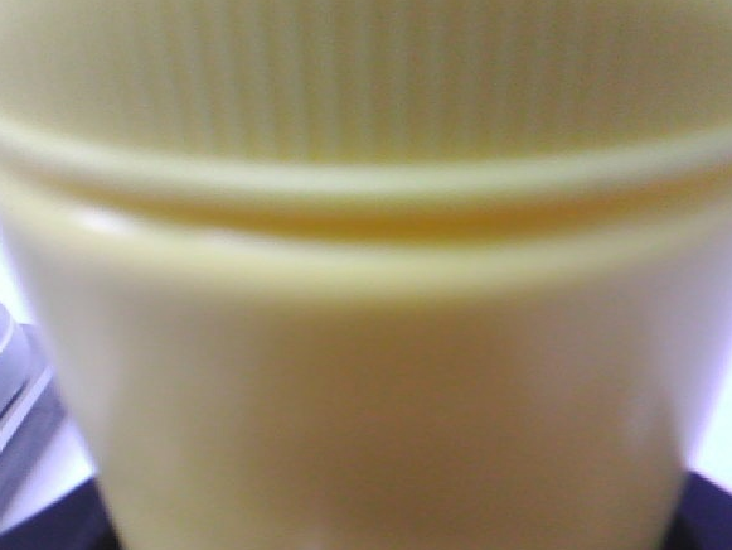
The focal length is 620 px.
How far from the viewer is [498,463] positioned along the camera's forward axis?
0.08 m

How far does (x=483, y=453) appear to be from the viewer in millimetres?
89

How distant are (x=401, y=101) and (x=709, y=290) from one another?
15.0 cm

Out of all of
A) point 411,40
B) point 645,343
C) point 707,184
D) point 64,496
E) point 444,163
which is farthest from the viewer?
point 707,184

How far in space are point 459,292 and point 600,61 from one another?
20.9cm

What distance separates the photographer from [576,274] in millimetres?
143

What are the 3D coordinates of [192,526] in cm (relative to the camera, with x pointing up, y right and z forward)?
(-2.8, -2.0, 7.2)

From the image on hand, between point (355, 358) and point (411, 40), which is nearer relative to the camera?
point (355, 358)

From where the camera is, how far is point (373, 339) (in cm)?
10.7

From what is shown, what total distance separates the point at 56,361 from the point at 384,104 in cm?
14.6

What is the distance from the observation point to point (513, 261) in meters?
0.13

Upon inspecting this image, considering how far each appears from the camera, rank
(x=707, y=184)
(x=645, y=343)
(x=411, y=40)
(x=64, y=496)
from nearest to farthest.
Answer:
(x=64, y=496) → (x=645, y=343) → (x=411, y=40) → (x=707, y=184)

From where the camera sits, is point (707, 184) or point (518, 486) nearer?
point (518, 486)

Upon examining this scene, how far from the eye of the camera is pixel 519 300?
11.8 cm

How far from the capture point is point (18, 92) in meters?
0.32

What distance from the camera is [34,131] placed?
0.31 metres

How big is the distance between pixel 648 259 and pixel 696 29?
0.12 metres

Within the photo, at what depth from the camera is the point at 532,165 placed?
0.20 metres

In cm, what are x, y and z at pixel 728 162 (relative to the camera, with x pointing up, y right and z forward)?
(4.8, 15.3, 26.1)

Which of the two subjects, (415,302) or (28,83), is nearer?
(415,302)

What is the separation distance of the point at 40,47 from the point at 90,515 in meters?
0.34

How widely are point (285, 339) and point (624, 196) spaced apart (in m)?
0.12

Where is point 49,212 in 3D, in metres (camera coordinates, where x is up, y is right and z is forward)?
(0.030, -0.150, 0.298)
